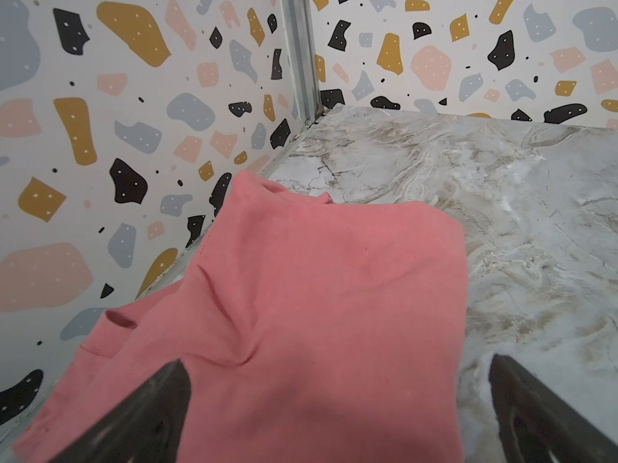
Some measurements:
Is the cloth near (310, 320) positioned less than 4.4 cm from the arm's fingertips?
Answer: no
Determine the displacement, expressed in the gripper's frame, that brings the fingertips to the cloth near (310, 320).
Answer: left: 1.7 cm, down: 6.0 cm, forward: 8.1 cm
